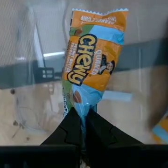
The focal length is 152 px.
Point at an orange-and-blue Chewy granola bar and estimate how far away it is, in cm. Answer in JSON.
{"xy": [89, 65], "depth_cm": 9.6}
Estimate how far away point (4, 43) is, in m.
0.161
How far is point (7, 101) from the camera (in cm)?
17.5
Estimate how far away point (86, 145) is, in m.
0.089
